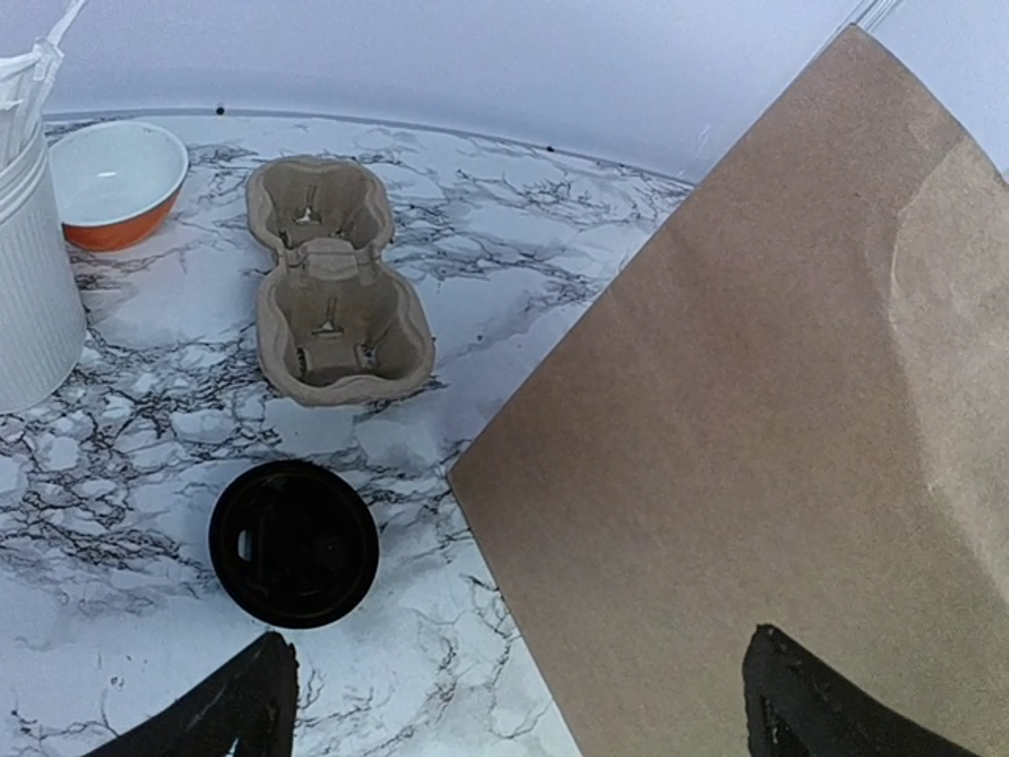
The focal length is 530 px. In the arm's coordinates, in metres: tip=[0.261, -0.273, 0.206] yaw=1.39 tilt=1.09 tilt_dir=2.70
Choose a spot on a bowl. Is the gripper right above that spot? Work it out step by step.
Bowl: pixel (117, 169)
Spot straight below the gripper: (352, 684)
Error right in the picture: about -0.245 m
Error up in the picture: about 0.294 m
Picture right, in the arm's axes = (cos(yaw), sin(yaw)) = (cos(1.39), sin(1.39)) = (0.180, 0.984)
Picture up, in the arm's axes = (-sin(yaw), cos(yaw)) = (-0.984, 0.180)
Move = error right * picture right + error up * picture up = -0.245 * (0.180, 0.984) + 0.294 * (-0.984, 0.180) = (-0.333, -0.188) m
New position = tip + move = (0.261, -0.273) + (-0.333, -0.188) = (-0.072, -0.461) m
Length of the move = sqrt((-0.333)^2 + (-0.188)^2) = 0.382 m
Lined up (within 0.02 m)? 0.382 >= 0.02, so no
